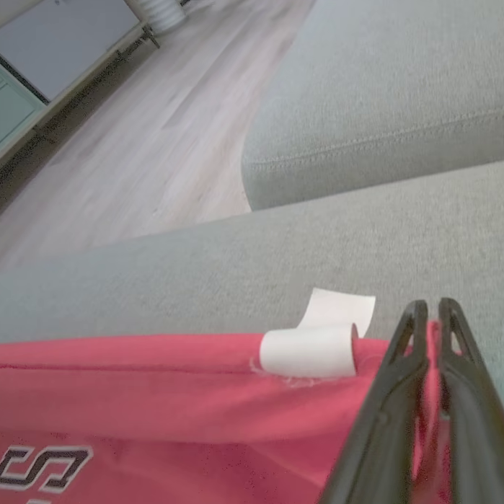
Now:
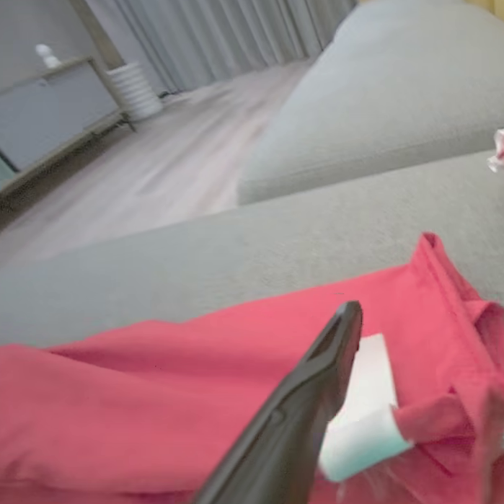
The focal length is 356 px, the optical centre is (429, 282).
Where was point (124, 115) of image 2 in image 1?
[146, 29]
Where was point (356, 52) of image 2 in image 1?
out of view
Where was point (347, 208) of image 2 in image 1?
[346, 278]
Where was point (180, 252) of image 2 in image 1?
[151, 320]
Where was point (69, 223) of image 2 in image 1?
[103, 159]
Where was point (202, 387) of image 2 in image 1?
out of view
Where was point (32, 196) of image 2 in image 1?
[68, 125]
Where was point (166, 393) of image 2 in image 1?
out of view
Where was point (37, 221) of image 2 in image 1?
[73, 155]
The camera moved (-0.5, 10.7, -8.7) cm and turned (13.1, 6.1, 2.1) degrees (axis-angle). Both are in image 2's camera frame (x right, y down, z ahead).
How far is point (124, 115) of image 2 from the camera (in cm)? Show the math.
In image 1: (146, 29)
Lens distortion: too large to triangulate
Depth: about 233.0 cm
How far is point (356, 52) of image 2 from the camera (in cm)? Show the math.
In image 1: out of view, so can't triangulate
Depth: about 82.3 cm
